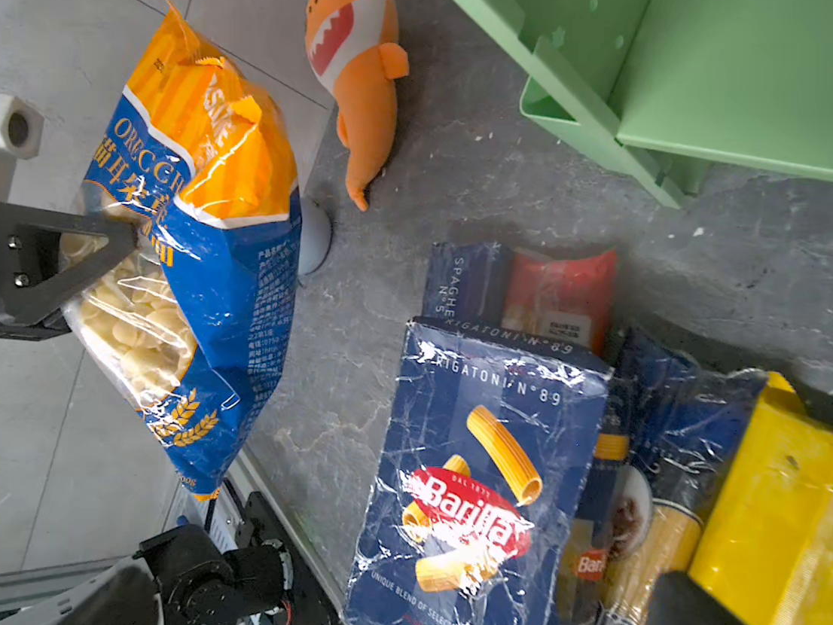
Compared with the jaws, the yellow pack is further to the right in the image.
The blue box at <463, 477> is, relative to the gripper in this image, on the right.
